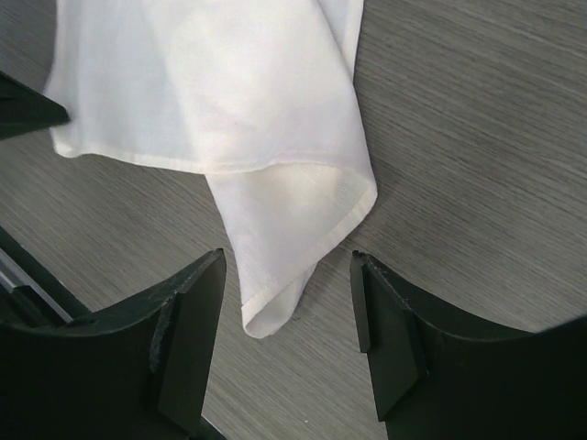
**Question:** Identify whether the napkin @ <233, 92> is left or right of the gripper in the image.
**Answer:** Left, no doubt.

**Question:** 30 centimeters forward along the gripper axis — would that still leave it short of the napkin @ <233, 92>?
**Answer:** no

